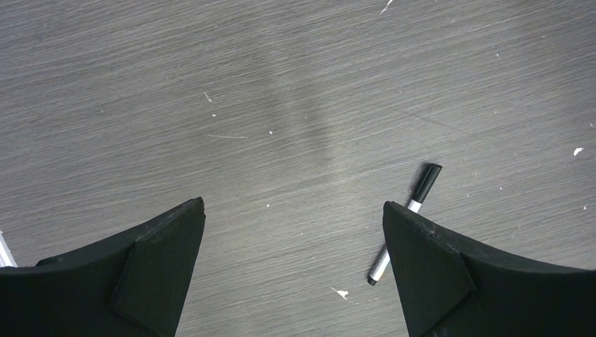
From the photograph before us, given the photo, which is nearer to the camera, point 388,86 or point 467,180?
point 388,86

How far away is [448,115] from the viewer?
0.29m

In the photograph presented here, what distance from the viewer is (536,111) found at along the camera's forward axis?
0.29 meters

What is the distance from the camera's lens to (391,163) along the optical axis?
0.30m

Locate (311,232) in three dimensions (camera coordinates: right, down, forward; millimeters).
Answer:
(14, 64, 314)

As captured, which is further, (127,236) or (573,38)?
(573,38)

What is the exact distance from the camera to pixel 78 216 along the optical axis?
0.30 meters

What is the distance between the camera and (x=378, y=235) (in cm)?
31.6

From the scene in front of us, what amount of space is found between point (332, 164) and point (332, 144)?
0.02m

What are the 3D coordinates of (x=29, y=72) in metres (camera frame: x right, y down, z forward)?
(-0.247, -0.090, 0.276)

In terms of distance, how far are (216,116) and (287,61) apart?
8.3 cm

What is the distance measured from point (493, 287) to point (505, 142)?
0.953 feet

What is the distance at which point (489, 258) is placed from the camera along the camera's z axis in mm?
76

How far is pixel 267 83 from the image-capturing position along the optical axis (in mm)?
283

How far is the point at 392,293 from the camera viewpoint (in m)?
0.33

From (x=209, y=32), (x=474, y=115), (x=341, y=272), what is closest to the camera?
(x=209, y=32)

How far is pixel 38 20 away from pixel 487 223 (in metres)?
0.47
